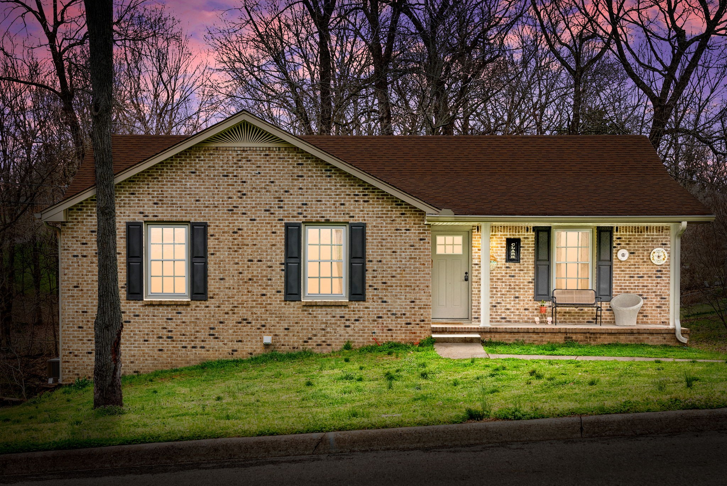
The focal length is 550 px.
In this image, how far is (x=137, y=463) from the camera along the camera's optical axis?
5.68 metres

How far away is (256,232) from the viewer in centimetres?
1142

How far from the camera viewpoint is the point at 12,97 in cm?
1731

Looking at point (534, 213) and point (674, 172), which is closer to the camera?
point (534, 213)

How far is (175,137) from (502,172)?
27.8 ft

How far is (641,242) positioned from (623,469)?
8681 millimetres

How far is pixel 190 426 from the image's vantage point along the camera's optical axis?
6.28 meters

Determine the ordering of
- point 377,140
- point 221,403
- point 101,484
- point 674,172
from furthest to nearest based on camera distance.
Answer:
point 674,172
point 377,140
point 221,403
point 101,484

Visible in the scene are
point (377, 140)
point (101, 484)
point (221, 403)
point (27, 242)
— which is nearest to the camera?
point (101, 484)

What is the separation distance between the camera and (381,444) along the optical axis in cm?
584

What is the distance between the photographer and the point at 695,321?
16.8 metres

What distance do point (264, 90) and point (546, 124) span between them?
40.2ft

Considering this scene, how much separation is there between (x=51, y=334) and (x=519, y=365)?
63.5ft

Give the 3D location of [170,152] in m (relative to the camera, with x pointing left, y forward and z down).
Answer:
(3.89, 11.04, -1.81)

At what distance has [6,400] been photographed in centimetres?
1409

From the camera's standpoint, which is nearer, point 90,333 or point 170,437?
point 170,437

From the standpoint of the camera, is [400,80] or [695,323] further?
[400,80]

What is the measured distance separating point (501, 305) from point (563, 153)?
483cm

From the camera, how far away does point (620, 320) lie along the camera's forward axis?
12234 mm

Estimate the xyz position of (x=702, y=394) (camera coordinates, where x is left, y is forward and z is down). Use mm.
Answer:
(-4119, 6664, 1836)

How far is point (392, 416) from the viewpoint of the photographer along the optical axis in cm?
637

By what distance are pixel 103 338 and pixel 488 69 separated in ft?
69.7

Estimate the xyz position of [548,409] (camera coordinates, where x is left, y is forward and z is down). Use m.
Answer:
(-2.14, 6.35, 1.92)
